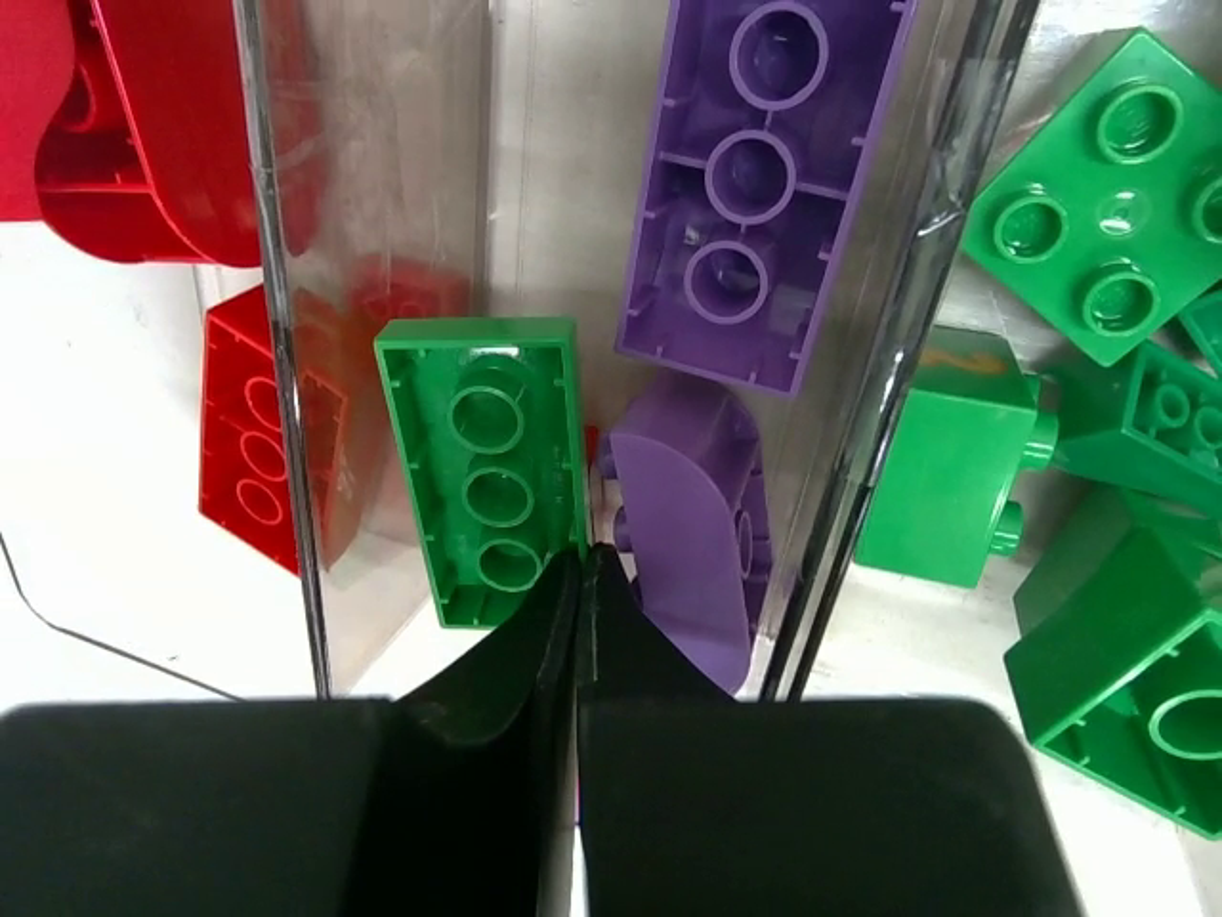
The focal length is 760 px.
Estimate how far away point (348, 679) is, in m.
0.145
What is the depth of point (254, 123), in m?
0.090
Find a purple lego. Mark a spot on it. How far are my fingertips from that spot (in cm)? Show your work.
Where the fingertips would meet: pixel (588, 561), depth ≈ 14.9 cm
Purple lego: pixel (774, 94), depth ≈ 10.5 cm
Ahead = object depth - fingertip depth = 10.5 - 14.9 = -4.4 cm
Right of the fingertips ≈ 2.7 cm
Down from the fingertips ≈ -7.1 cm
Distance = √(ahead² + right² + down²) = √((-4.4)² + 2.7² + (-7.1)²) = 8.8 cm
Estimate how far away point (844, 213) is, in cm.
10.5
